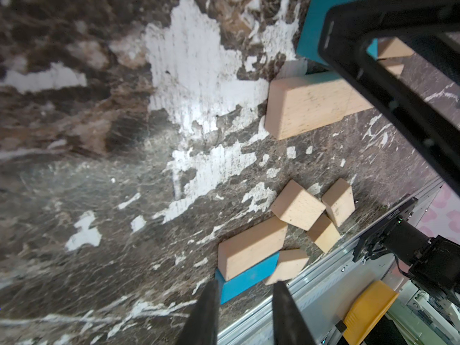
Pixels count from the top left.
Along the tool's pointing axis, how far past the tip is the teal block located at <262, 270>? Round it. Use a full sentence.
Along where the gripper points, the separation between its tips and the teal block located at <262, 270> is 0.09 meters.
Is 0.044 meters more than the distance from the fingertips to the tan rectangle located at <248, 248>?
Nope.
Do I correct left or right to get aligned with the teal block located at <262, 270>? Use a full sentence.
Relative to the end effector, the teal block located at <262, 270> falls on the right.
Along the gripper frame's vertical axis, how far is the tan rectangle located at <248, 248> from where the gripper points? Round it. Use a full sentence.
The up/down move of the end effector in its own frame that lines it up with the tan rectangle located at <248, 248> is 0.05 meters down.
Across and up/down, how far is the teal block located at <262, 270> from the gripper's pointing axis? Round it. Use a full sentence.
To line the gripper up with the teal block located at <262, 270> in its own frame, it should move 0.01 meters right and 0.09 meters down.
